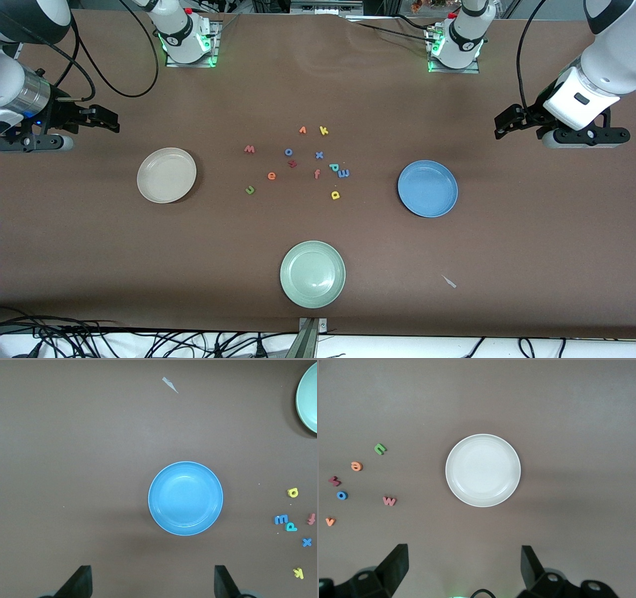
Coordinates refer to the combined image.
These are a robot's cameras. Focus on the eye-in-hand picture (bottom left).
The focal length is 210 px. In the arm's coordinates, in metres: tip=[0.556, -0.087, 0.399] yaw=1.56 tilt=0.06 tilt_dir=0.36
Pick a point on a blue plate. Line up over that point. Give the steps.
Blue plate: pixel (185, 499)
Going straight down, the gripper lands at: (159, 493)
Gap right in the picture ≈ 0.069 m
Gap up in the picture ≈ -0.018 m
Picture right, in the arm's axes = (cos(yaw), sin(yaw)) = (cos(1.56), sin(1.56)) = (0.011, 1.000)
Picture up, in the arm's axes = (-sin(yaw), cos(yaw)) = (-1.000, 0.011)
Move = gap right · picture right + gap up · picture up = 0.069 · (0.011, 1.000) + (-0.018) · (-1.000, 0.011) = (0.019, 0.069) m
Target = tip + move = (0.556, -0.087) + (0.019, 0.069) = (0.575, -0.018) m
Distance to move = √(0.019² + 0.069²) = 0.072 m
Lined up already (within 0.02 m)? 0.072 ≥ 0.02, so no
